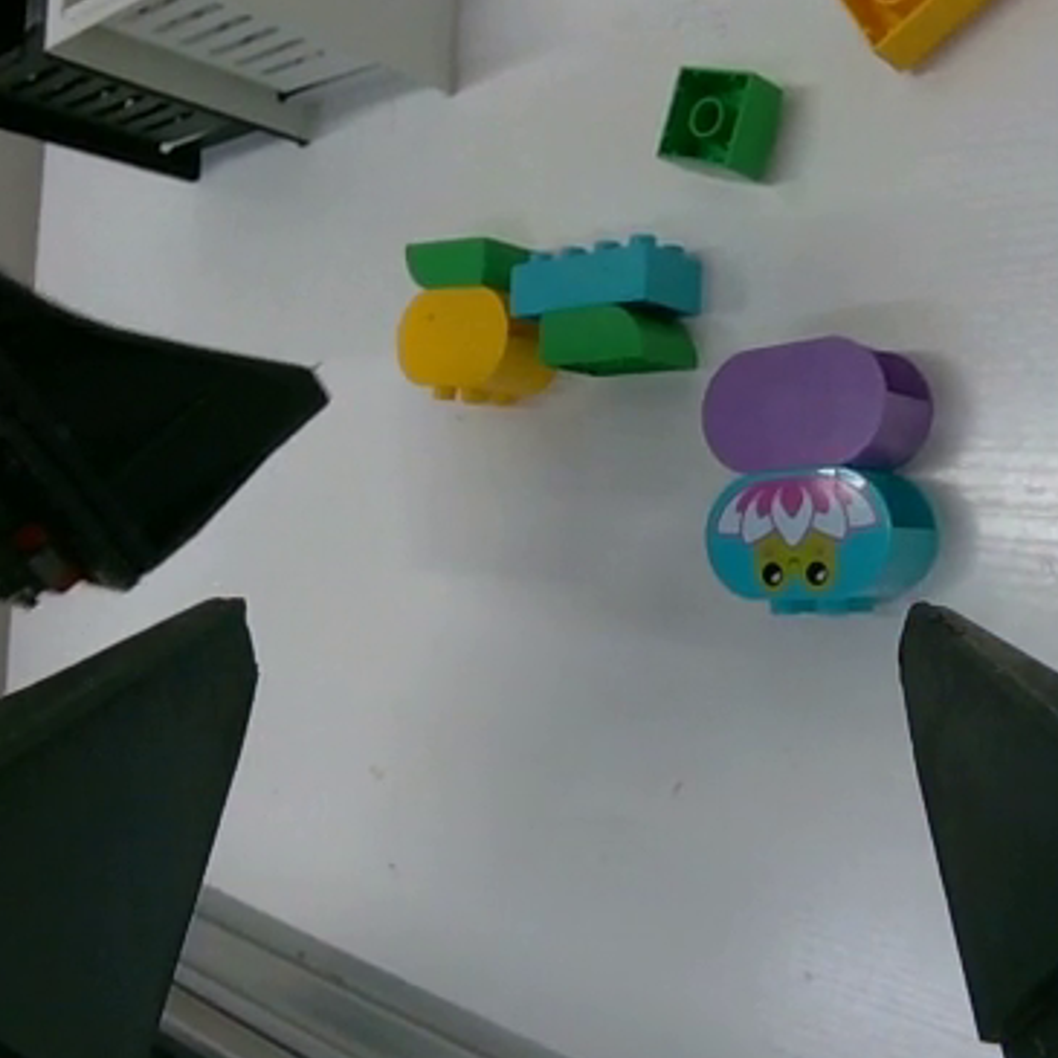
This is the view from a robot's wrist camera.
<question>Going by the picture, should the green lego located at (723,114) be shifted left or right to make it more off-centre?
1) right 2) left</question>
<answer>1</answer>
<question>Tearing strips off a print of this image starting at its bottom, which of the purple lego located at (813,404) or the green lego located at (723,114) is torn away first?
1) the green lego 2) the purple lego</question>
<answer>2</answer>
